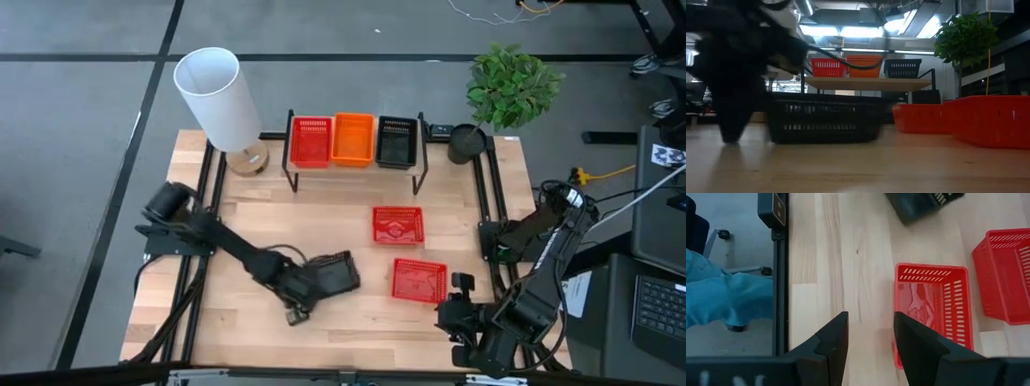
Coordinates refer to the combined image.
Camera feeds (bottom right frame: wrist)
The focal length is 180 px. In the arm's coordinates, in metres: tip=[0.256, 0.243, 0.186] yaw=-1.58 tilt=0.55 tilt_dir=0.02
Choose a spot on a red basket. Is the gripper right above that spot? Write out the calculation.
Red basket: at (931, 309)
Spot straight below the gripper: (865, 322)
Error right in the image ~ 0.118 m
Error up in the image ~ 0.024 m
Image right, in the arm's axes = (cos(yaw), sin(yaw)) = (cos(-1.58), sin(-1.58)) = (-0.009, -1.000)
Image up, in the arm's axes = (-sin(yaw), cos(yaw)) = (1.000, -0.009)
Move = error right * image right + error up * image up = 0.118 * (-0.009, -1.000) + 0.024 * (1.000, -0.009) = (0.023, -0.118) m
Goal = tip + move = (0.256, 0.243) + (0.023, -0.118) = (0.279, 0.125) m
Length of the move = sqrt(0.023**2 + (-0.118)**2) = 0.120 m
Lined up (within 0.02 m)? 0.120 >= 0.02, so no
